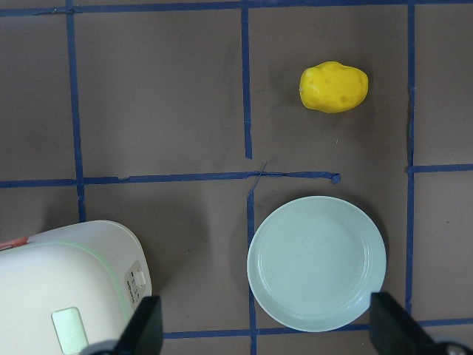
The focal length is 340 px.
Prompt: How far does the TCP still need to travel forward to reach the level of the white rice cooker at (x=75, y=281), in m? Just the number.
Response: 0.157

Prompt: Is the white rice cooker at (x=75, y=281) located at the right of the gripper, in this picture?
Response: Nope.

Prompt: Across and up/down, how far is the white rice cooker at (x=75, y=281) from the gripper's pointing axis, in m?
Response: left 0.166 and down 0.054

